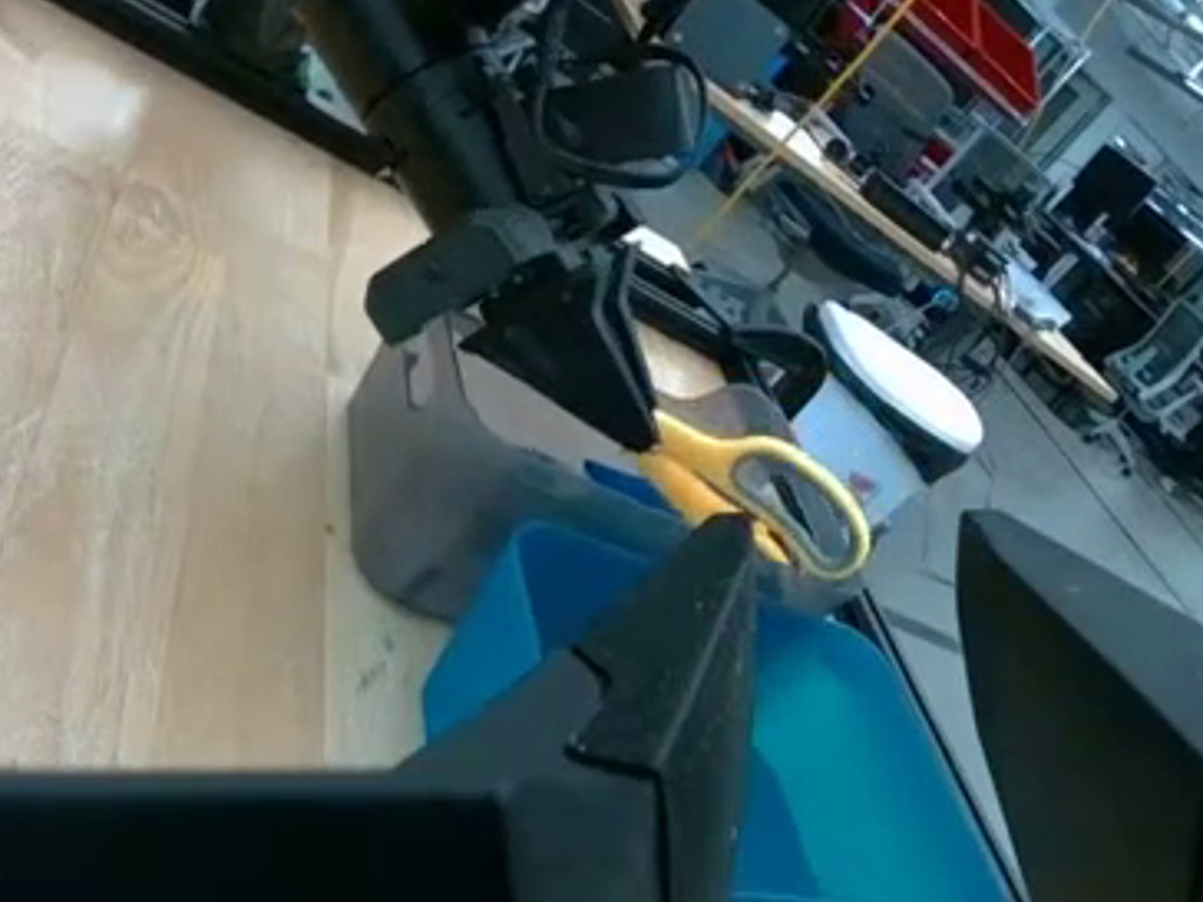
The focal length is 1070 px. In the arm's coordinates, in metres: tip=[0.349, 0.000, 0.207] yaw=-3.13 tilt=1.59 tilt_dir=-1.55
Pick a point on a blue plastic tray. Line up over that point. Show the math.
Blue plastic tray: pixel (864, 873)
Going straight down, the gripper lands: below the image
Gap right in the image: about 0.182 m
Gap up in the image: about 0.216 m
Image right, in the arm's axes = (cos(yaw), sin(yaw)) = (cos(-3.13), sin(-3.13)) = (-1.000, -0.012)
Image up, in the arm's axes = (-sin(yaw), cos(yaw)) = (0.012, -1.000)
Move = gap right * image right + gap up * image up = 0.182 * (-1.000, -0.012) + 0.216 * (0.012, -1.000) = (-0.179, -0.218) m
Goal = tip + move = (0.349, 0.000) + (-0.179, -0.218) = (0.170, -0.218) m
Distance to move = sqrt((-0.179)^2 + (-0.218)^2) = 0.282 m
Lined up already (within 0.02 m)? 0.282 >= 0.02, so no
